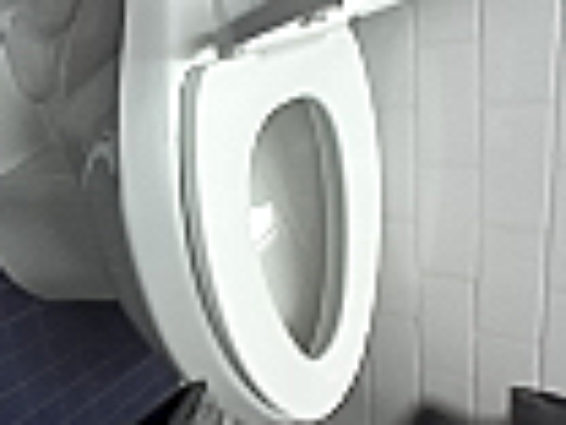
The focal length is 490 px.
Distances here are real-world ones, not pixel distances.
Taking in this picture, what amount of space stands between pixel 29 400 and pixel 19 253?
0.765ft

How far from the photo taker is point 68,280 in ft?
2.21

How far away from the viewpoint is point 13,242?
2.189 ft

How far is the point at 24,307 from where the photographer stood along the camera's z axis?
28.05 inches

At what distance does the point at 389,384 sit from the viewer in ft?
2.60

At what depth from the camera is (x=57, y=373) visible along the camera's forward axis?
0.76m

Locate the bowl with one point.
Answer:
(291, 220)

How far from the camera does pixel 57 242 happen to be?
635 millimetres

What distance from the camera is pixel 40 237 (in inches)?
25.30

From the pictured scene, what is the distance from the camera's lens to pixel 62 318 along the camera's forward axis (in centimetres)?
76.8

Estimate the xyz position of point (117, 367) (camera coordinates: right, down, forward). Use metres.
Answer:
(-0.298, 0.279, 0.863)

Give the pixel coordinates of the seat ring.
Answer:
(356,220)

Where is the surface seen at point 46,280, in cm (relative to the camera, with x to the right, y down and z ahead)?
(-34.1, 9.8, 68.8)
